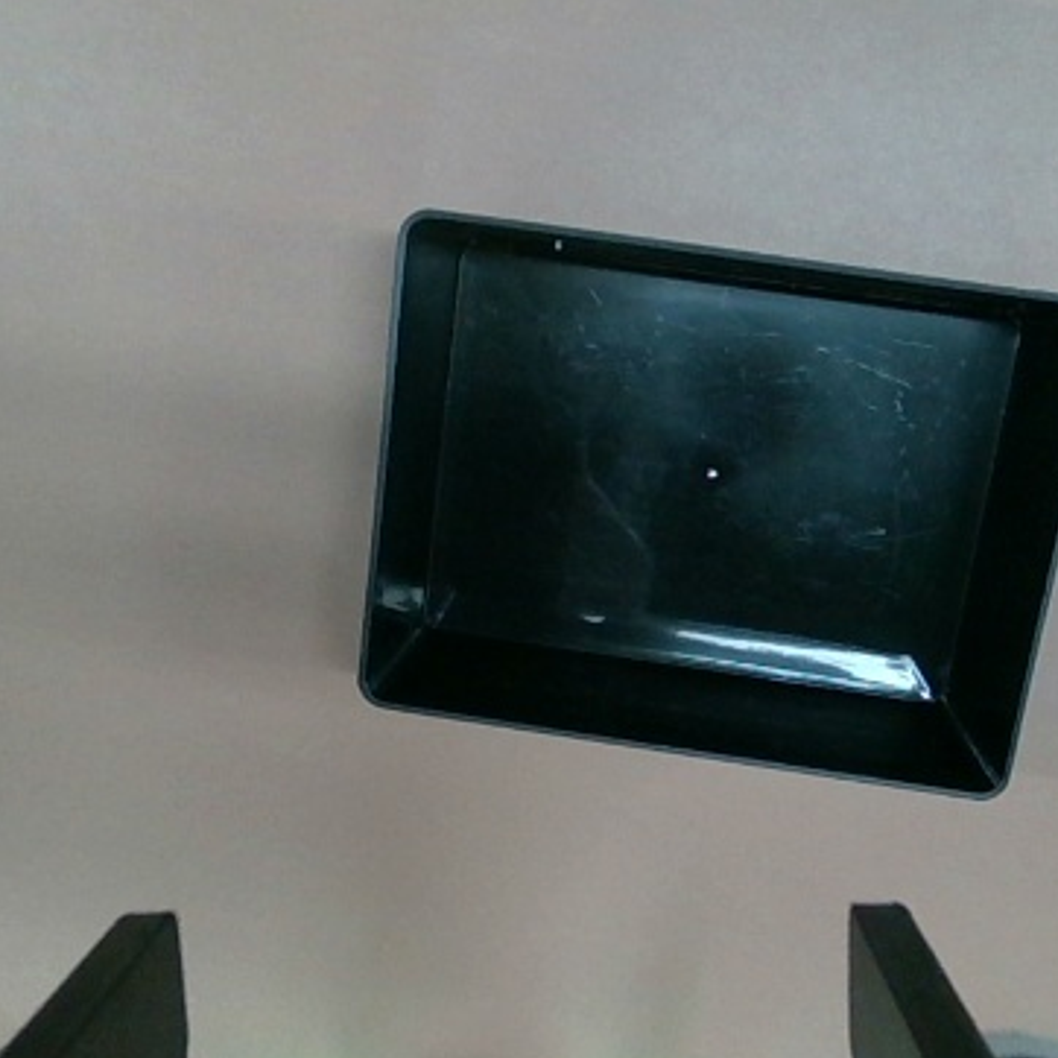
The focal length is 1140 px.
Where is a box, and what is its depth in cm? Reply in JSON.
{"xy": [737, 261], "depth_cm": 53.5}
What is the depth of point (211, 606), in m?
0.667
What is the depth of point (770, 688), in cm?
62.6
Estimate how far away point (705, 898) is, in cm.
67.9
